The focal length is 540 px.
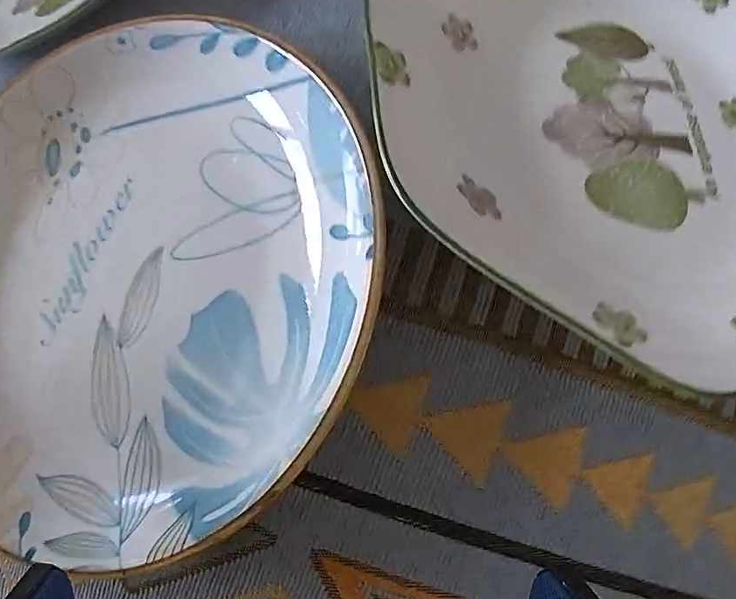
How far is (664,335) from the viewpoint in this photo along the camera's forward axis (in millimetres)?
139

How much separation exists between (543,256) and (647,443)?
6.8 cm

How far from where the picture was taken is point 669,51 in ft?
0.582

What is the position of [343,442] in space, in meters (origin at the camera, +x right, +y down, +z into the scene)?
(-0.008, 0.045, 0.166)

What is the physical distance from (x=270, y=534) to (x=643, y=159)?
0.180 meters

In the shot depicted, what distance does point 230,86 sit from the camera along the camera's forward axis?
7.40 inches

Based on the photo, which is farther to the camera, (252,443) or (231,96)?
(231,96)

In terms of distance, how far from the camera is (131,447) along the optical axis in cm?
16.2

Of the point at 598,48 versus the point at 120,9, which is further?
the point at 120,9

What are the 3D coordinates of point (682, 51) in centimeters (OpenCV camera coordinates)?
(12.8, -10.7, 17.7)

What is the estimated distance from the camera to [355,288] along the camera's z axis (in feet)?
0.494

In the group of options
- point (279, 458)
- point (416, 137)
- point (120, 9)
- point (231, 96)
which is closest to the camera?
point (279, 458)

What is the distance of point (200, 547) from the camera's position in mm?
131

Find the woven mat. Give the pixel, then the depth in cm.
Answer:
(555, 538), 15.0 cm

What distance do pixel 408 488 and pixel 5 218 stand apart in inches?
7.57

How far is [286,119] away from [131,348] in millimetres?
95

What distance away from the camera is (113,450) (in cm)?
16.2

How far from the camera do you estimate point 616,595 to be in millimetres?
143
